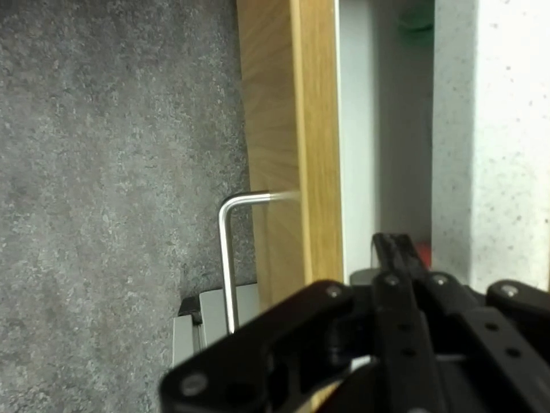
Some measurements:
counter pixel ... column 459, row 149
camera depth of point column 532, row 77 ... 15.3 cm.
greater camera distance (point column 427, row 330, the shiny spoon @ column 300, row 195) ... Shiny spoon not found.
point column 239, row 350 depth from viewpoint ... 9.7 cm.
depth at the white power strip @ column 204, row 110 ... No white power strip in this image.
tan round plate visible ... No.
